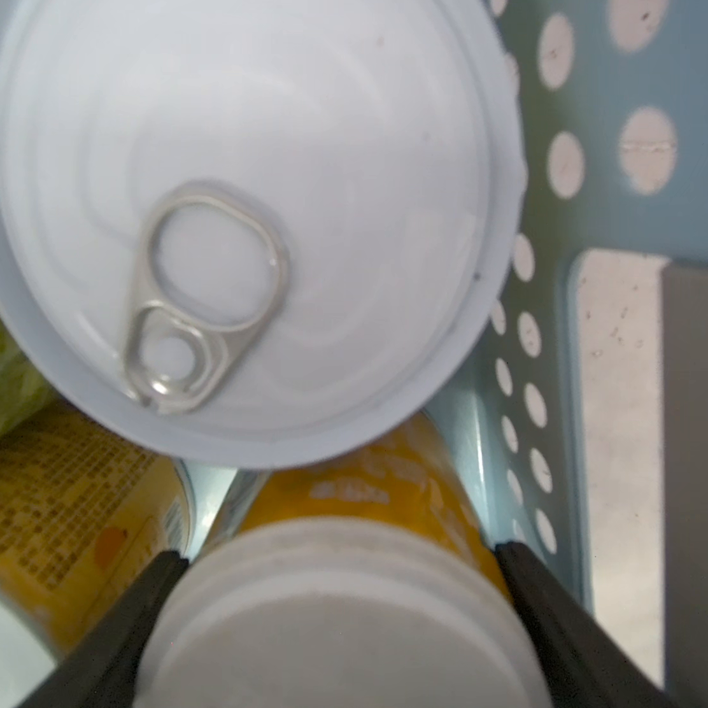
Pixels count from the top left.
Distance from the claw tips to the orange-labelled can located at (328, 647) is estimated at 4.0 centimeters.
